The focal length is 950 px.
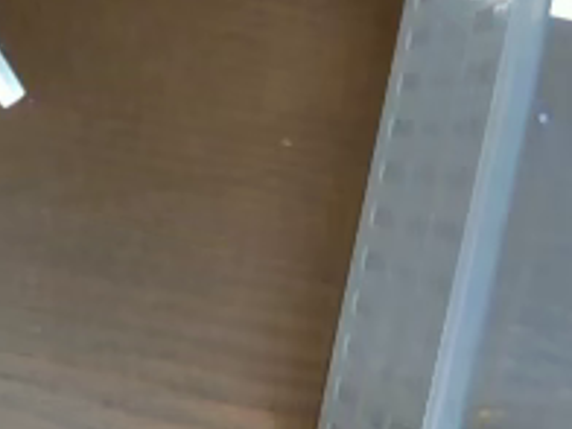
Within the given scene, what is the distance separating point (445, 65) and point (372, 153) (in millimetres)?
46

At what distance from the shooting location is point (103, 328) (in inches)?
11.35

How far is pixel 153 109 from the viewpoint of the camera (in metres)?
0.287

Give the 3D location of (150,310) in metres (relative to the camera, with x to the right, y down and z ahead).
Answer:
(-0.042, 0.030, 0.293)

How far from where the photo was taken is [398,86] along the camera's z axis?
0.307 metres

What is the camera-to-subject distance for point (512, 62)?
22.8cm

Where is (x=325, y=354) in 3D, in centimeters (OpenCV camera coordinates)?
(1.0, 4.4, 31.3)

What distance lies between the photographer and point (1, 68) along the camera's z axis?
0.269 meters

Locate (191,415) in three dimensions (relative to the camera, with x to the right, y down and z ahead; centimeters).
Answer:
(-3.0, 6.3, 30.0)

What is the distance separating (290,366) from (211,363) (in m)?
0.025

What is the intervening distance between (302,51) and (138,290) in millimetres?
89

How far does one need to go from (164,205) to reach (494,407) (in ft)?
0.415

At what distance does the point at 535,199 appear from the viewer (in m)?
0.330

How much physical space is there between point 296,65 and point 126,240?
75 mm

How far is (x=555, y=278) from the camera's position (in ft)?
1.100

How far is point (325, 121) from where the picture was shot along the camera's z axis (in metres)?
0.306

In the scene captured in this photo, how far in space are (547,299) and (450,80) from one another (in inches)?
3.93

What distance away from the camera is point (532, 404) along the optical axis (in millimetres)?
336
